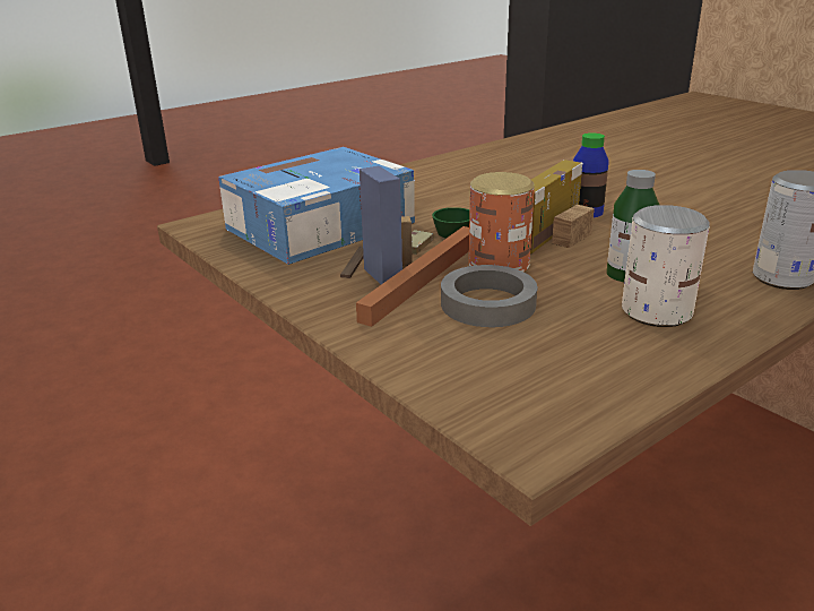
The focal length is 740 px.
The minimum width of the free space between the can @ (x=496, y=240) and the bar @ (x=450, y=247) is 17 mm.
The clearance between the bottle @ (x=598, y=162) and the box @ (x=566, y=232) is 51 mm.
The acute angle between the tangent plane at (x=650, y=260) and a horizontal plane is 90°.
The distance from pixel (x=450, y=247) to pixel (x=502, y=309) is 165 mm.
